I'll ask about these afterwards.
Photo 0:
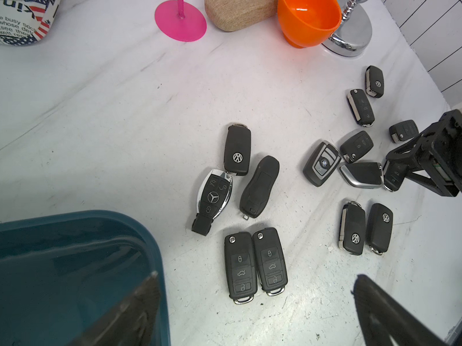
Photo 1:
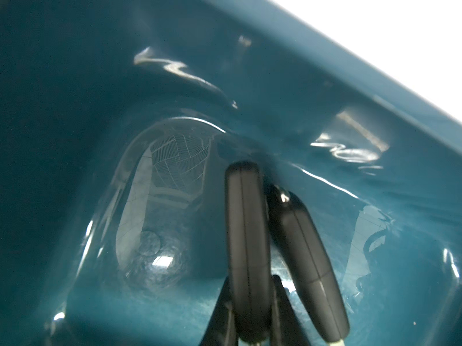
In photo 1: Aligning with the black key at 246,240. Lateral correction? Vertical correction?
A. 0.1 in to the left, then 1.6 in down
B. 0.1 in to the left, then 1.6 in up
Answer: B
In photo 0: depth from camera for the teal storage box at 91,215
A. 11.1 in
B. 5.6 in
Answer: B
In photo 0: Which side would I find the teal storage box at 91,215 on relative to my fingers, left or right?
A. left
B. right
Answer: A
